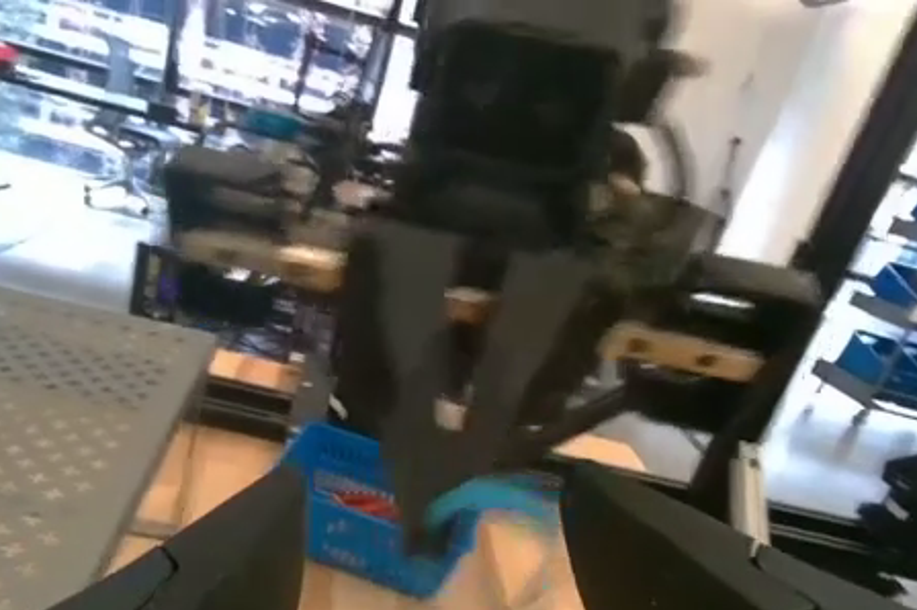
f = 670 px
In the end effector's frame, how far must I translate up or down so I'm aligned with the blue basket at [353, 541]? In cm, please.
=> down by 21.4cm
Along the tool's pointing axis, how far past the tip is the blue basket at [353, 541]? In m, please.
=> 0.302m
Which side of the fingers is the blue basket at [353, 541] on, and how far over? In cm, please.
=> left by 3.2cm
